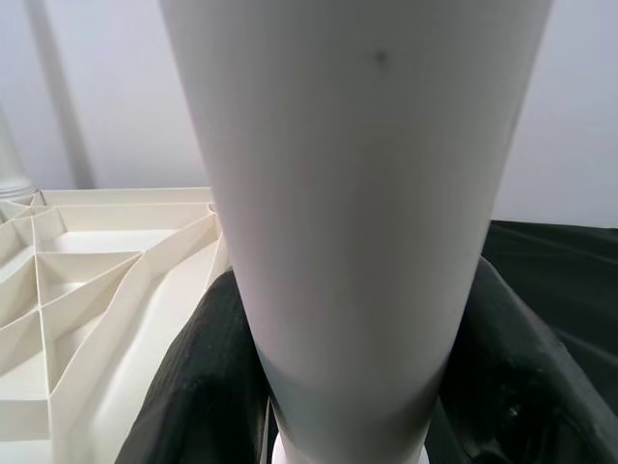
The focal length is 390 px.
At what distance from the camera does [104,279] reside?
32.5 cm

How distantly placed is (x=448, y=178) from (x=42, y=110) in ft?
2.10

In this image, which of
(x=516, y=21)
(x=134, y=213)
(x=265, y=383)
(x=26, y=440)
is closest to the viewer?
(x=516, y=21)

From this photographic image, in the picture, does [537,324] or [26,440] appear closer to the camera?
[537,324]

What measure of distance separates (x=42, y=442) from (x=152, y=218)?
0.29 m

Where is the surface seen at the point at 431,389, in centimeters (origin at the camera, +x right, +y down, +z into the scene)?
(2.0, 2.6, 6.3)

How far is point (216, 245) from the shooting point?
0.44 metres

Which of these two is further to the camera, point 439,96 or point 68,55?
point 68,55

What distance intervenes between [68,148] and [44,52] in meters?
0.13

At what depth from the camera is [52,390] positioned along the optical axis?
0.763 feet

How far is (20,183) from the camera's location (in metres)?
0.48

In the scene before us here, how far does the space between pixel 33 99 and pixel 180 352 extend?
62.5 cm

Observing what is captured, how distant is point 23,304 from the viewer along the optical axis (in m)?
0.33

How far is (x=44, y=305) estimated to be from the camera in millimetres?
289

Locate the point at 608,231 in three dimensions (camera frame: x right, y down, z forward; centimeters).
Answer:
(35.1, 0.5, 45.5)

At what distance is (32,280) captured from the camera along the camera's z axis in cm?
34.1

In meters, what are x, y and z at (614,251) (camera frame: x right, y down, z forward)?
(0.359, 0.029, 0.456)

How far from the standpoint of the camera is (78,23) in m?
0.49

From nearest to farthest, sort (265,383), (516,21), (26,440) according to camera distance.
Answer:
(516,21)
(265,383)
(26,440)

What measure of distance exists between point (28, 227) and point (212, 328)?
487 millimetres

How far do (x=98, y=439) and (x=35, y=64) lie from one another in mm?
508

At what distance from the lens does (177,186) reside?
0.56 metres

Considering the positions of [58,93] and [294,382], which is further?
[58,93]
